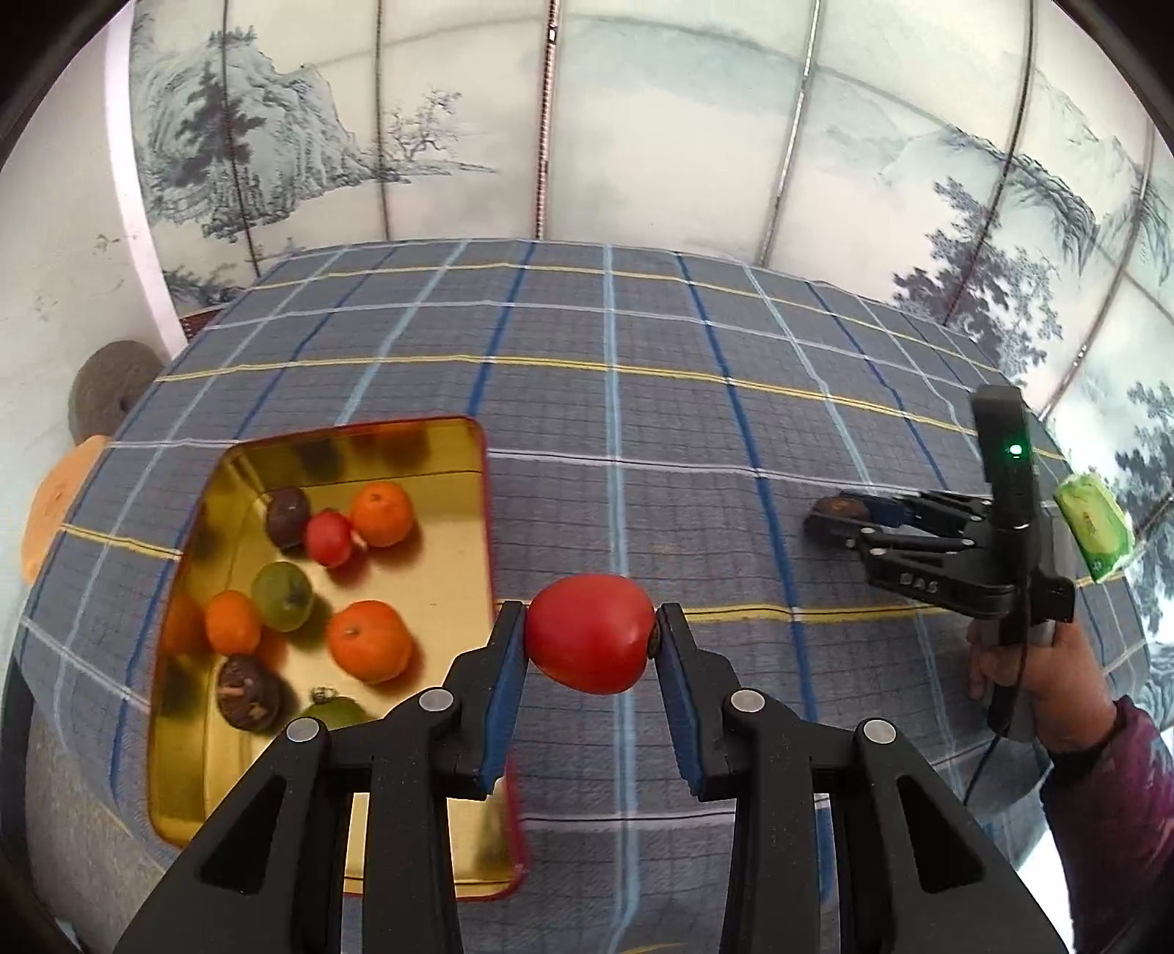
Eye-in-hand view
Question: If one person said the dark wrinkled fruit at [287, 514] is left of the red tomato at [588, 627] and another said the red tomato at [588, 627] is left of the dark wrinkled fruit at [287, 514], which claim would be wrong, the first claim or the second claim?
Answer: The second claim.

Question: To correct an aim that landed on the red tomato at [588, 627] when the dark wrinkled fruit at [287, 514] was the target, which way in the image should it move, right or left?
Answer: Left.

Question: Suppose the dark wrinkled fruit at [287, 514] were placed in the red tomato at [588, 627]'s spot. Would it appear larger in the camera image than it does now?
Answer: Yes.

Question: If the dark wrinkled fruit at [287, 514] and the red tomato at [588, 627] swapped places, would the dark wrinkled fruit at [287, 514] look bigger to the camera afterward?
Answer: Yes.

